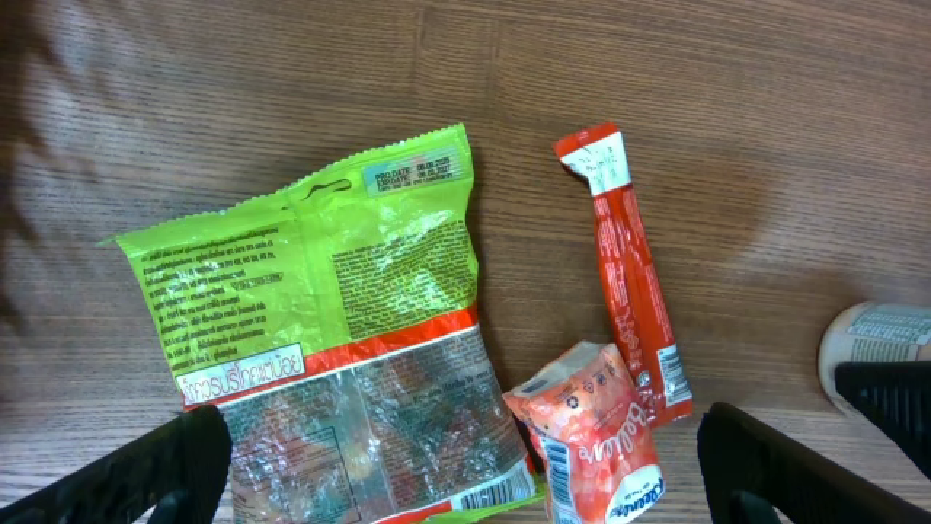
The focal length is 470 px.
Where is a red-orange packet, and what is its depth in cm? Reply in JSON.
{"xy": [589, 150], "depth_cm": 22.1}
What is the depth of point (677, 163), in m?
0.244
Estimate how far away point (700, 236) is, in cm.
24.7
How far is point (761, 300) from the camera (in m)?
0.253
